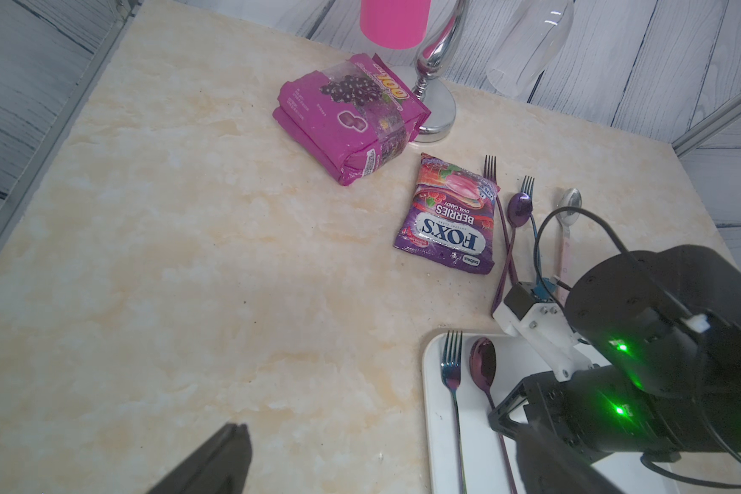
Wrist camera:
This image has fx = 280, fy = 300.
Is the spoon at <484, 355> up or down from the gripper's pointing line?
down
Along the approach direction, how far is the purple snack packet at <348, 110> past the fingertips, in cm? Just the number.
32.0
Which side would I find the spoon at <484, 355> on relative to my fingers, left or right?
right
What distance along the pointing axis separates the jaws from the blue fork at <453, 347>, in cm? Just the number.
18.1
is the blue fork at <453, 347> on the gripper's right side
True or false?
true
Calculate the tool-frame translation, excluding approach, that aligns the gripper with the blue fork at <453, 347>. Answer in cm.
right: 9.2, down: 13.3
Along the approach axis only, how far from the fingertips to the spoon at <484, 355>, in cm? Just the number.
17.2
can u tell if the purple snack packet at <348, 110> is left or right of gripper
left
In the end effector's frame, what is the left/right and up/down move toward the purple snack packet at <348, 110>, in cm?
left: 2.6, up: 8.7
